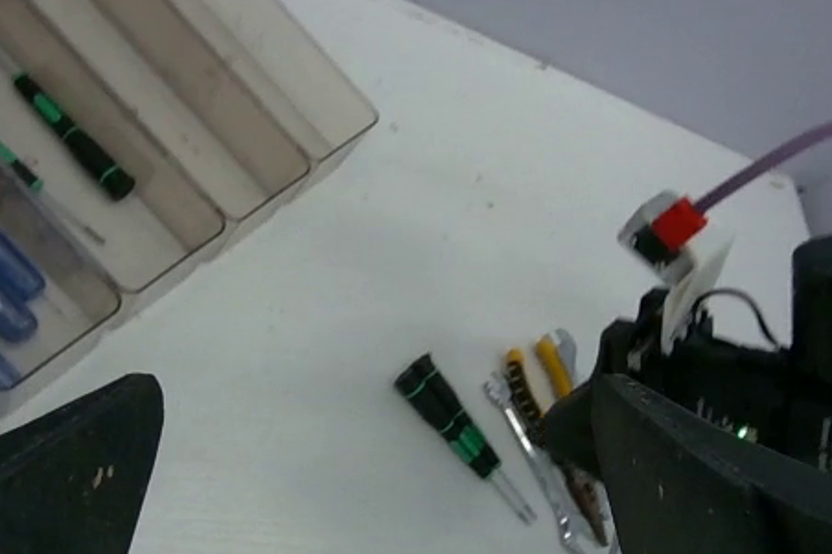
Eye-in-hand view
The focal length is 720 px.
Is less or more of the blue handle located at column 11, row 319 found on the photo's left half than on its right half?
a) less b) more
b)

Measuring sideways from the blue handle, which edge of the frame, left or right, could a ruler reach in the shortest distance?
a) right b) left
b)

